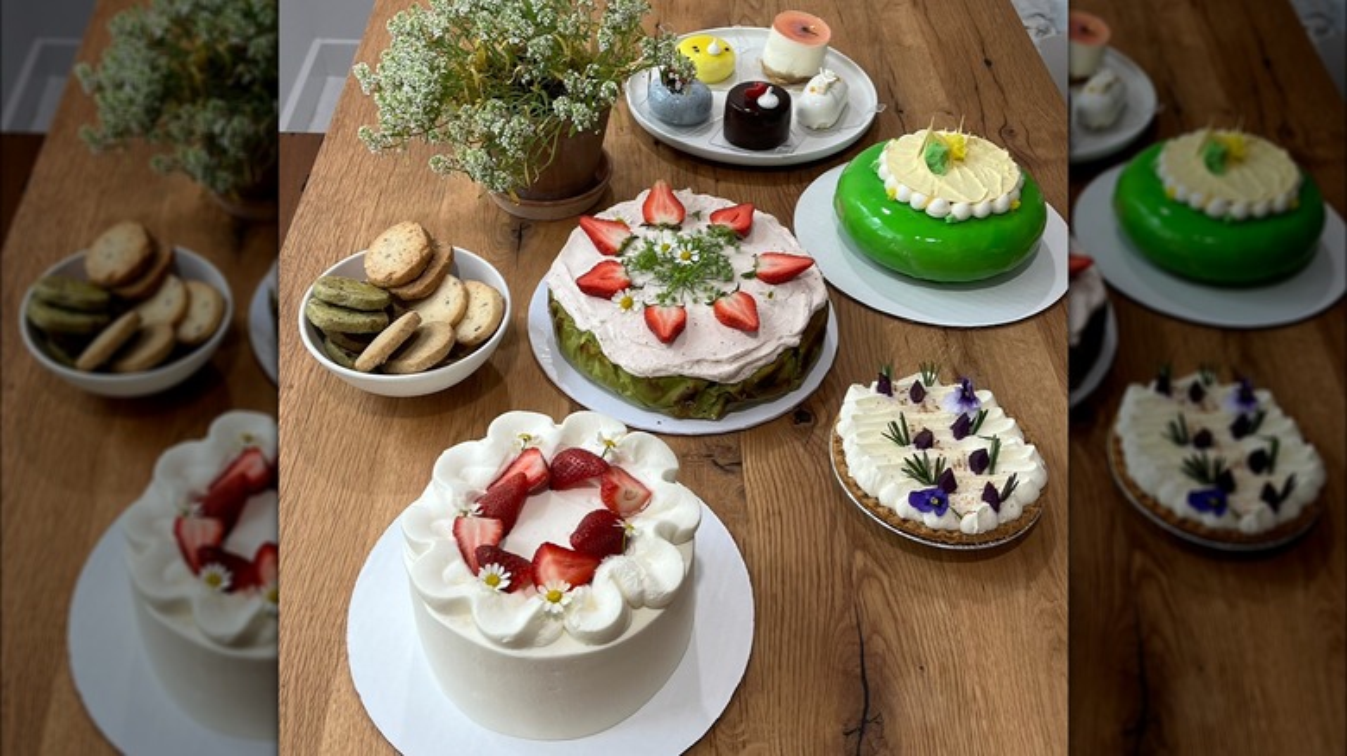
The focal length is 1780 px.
From the look of it, the green mirror glaze cake @ (x=940, y=207) is 1.75 meters from the camera.
